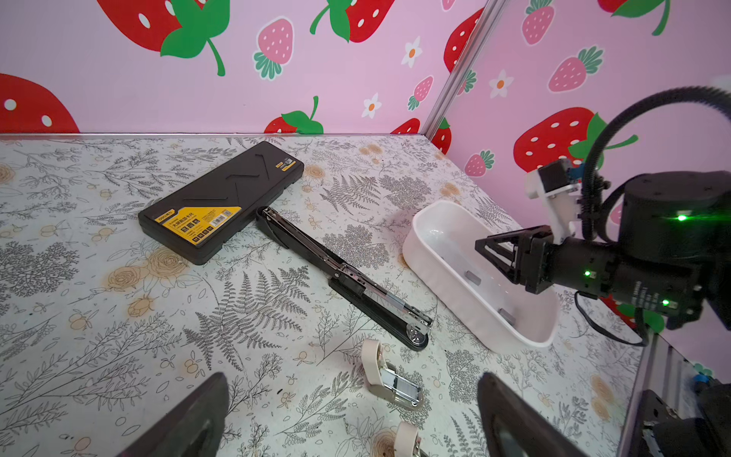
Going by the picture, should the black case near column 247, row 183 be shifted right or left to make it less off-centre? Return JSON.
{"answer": "right"}
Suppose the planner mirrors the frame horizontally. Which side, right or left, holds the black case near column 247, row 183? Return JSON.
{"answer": "right"}
